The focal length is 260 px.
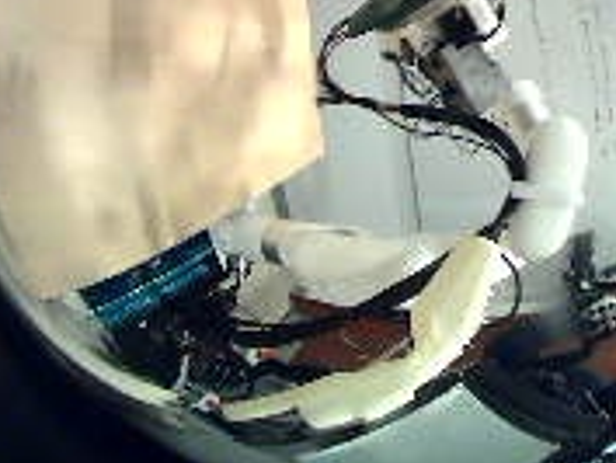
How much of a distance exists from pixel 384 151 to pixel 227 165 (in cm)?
86.8

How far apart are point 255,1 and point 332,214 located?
1.21 metres

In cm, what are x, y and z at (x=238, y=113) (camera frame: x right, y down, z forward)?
(-15.6, -22.6, 55.4)

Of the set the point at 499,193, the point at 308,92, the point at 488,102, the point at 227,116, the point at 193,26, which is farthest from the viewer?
the point at 499,193

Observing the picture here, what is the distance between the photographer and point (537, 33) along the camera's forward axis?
561mm

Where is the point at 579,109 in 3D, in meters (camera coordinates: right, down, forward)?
(1.081, -0.296, 0.680)

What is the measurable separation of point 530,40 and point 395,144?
0.78 metres

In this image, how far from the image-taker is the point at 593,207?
3.073 ft

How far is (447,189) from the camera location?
1.22m

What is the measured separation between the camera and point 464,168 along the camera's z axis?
111.3 centimetres

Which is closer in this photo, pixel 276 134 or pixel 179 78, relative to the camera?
pixel 179 78

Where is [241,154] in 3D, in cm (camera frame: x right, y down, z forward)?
(-14.3, -14.8, 59.4)

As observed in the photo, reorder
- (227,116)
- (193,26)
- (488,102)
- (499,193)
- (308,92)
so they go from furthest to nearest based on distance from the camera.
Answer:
(499,193) > (308,92) > (227,116) > (193,26) > (488,102)

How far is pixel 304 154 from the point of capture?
781 millimetres

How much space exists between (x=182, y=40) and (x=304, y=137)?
0.44 metres

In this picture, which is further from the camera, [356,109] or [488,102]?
[356,109]

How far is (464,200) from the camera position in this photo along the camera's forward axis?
3.973 feet

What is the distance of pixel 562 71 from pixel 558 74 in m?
0.02

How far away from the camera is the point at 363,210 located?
147.9 cm

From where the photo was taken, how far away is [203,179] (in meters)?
0.53

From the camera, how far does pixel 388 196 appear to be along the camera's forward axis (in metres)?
1.37

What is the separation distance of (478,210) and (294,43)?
1139 mm

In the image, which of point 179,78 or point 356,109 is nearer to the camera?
point 179,78
